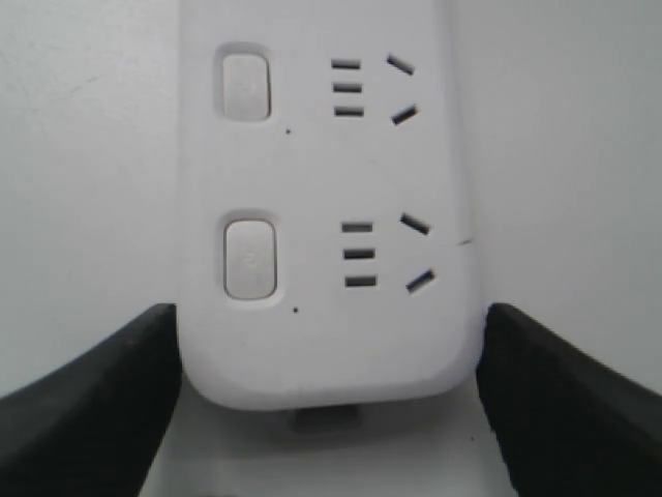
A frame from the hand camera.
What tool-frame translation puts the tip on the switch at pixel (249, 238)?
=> Left by 1.9 centimetres, up by 2.9 centimetres and forward by 0.5 centimetres
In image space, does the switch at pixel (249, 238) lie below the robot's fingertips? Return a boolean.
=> False
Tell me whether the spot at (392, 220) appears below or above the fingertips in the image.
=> Above
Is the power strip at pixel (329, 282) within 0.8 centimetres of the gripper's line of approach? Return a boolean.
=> False
